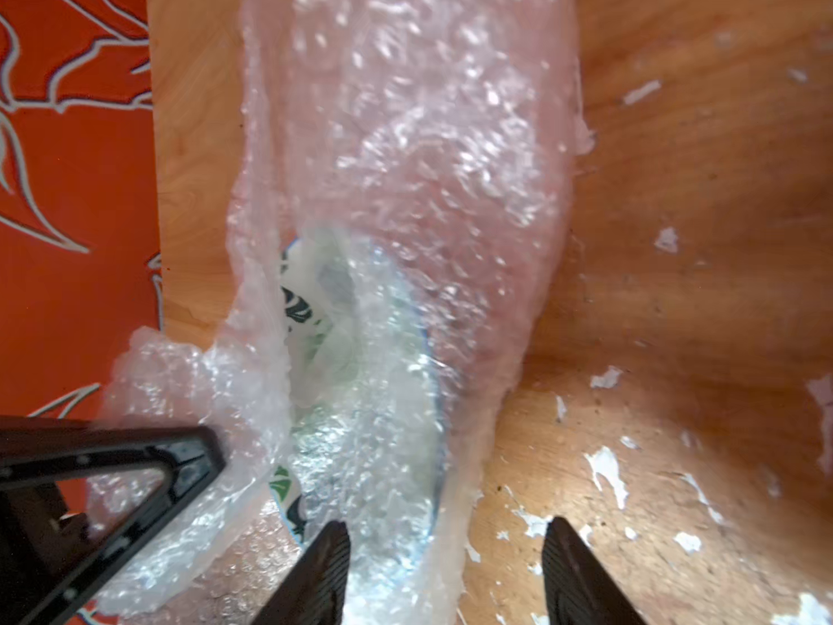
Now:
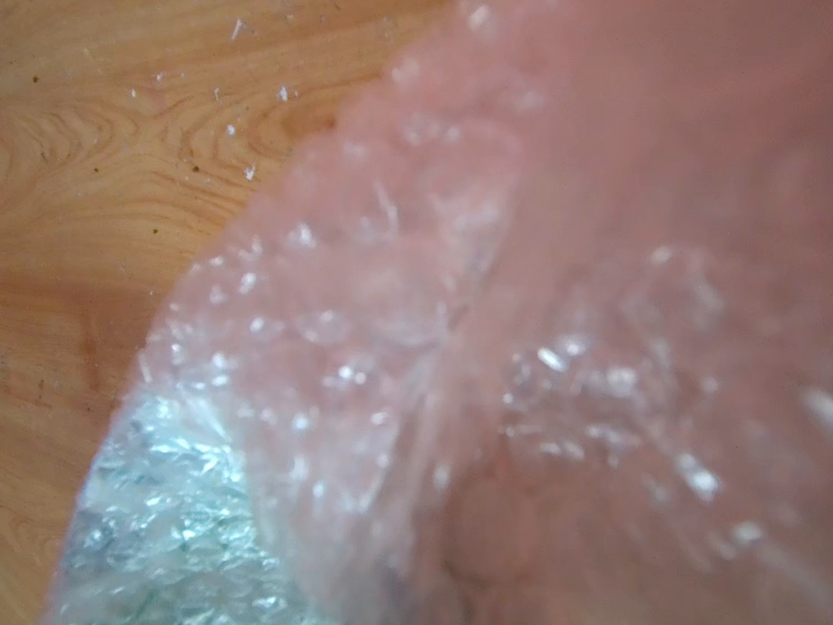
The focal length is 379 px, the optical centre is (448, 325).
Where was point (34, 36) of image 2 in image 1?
[239, 90]
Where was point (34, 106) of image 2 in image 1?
[239, 135]
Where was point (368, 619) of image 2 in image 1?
moved
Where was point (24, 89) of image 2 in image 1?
[234, 125]
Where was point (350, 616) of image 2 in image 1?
moved
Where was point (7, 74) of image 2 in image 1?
[225, 118]
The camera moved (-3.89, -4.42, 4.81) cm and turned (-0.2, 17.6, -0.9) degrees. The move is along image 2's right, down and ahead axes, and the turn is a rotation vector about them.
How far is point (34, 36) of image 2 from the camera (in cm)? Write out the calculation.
In image 1: (239, 90)
Lens distortion: small, but non-square pixels can throw off triangulation
Depth by eye: about 19.8 cm
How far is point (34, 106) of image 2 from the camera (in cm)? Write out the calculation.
In image 1: (239, 135)
Lens distortion: small, but non-square pixels can throw off triangulation
Depth by eye: about 20.2 cm
